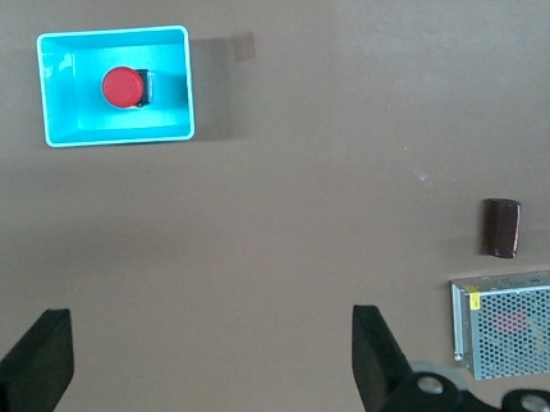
To bring the jaws onto the red button @ (123, 86) vertically in the wrist view, the gripper should travel 8.0 cm up.
